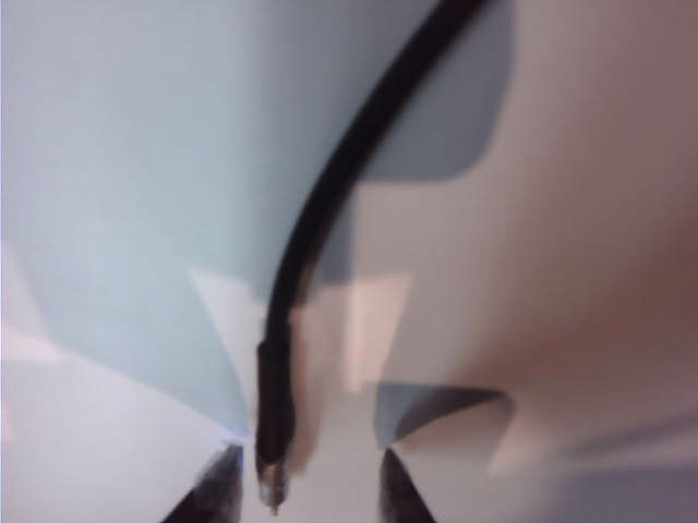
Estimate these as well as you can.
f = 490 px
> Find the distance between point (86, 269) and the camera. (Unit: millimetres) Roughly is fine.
about 87mm
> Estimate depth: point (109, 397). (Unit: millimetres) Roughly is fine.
about 110mm
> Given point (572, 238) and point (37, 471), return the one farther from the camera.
point (37, 471)
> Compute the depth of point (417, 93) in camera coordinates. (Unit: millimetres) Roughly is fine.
about 65mm
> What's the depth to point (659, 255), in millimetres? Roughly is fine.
about 78mm
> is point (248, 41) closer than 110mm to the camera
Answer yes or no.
yes
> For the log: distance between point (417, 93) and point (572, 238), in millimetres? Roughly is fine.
about 34mm
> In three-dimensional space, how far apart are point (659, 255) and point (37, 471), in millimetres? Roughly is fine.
about 156mm
